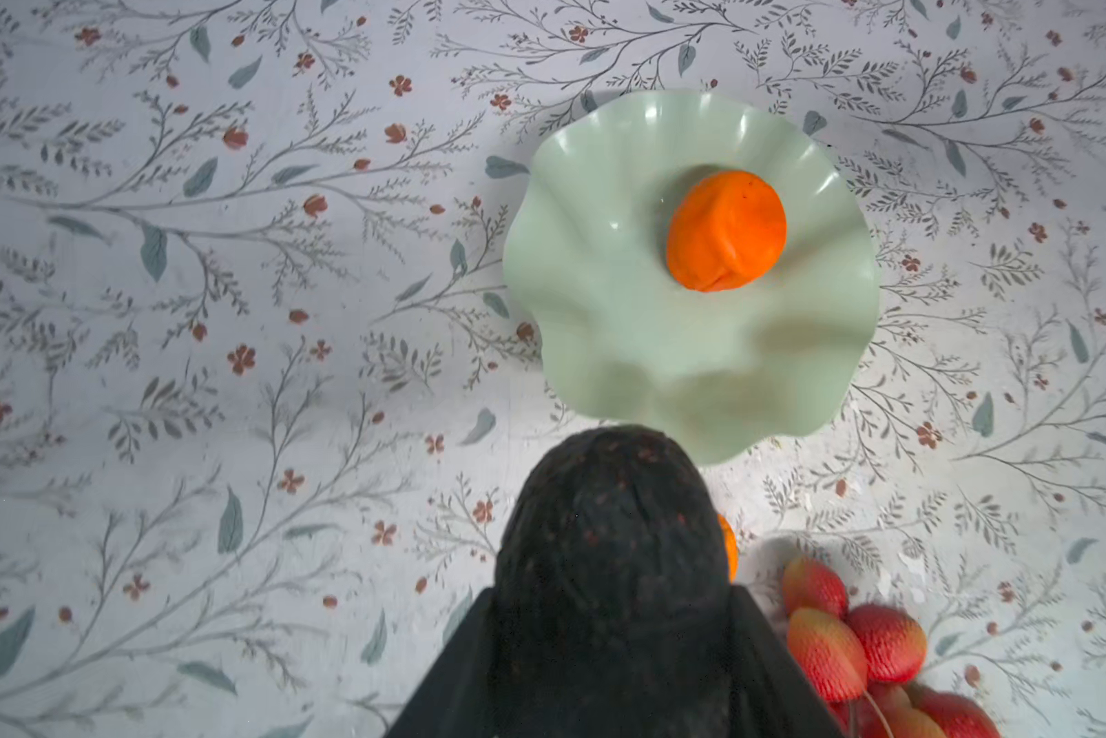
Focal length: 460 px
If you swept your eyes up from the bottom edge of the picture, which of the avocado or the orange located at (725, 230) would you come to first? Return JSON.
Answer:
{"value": "the avocado"}
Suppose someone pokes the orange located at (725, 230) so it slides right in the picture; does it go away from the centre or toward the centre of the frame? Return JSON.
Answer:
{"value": "away from the centre"}
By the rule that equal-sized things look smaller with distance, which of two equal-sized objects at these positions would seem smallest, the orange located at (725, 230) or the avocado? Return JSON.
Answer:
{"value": "the orange"}
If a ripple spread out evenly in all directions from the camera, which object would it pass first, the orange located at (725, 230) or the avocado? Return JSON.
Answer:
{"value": "the avocado"}
